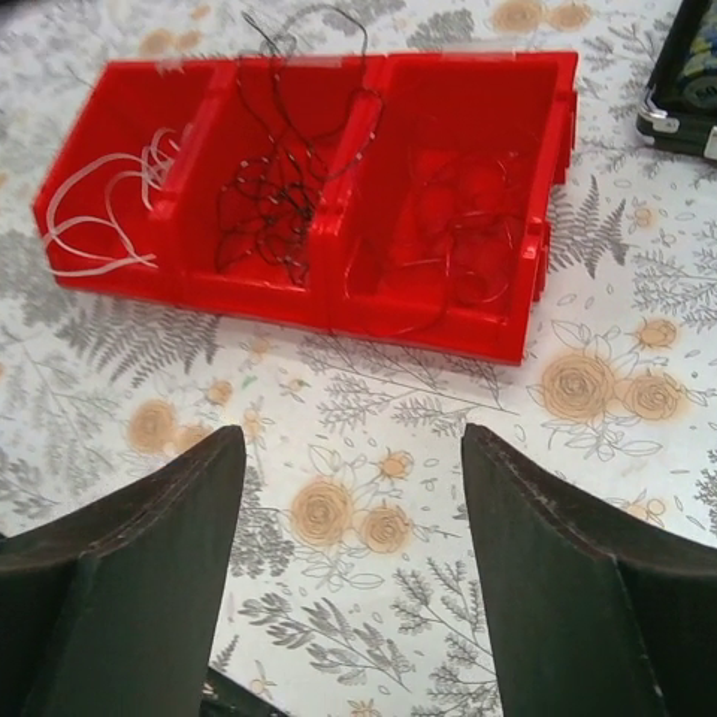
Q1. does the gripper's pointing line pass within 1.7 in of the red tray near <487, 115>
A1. Nope

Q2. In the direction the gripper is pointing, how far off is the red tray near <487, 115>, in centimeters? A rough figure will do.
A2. 29

